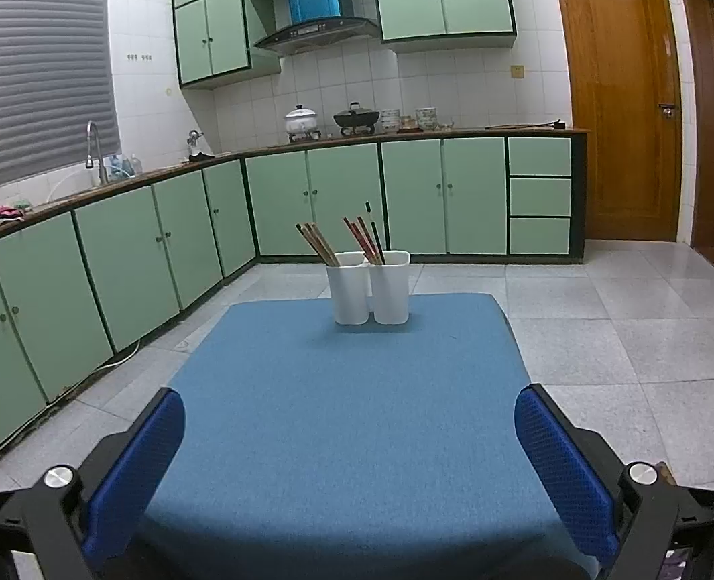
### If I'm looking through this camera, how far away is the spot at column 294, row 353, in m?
Depth: 0.72 m.

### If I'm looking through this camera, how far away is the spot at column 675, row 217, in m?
Depth: 2.34 m.

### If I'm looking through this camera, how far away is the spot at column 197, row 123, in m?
Depth: 2.84 m.

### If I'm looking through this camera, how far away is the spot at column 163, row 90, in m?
Depth: 2.45 m.

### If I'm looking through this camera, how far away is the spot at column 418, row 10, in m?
Depth: 1.95 m.

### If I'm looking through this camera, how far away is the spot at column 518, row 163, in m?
Depth: 2.09 m.

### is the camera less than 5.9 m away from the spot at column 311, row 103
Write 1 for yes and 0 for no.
1

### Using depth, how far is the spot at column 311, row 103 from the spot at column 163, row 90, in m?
Around 1.10 m, point to point.

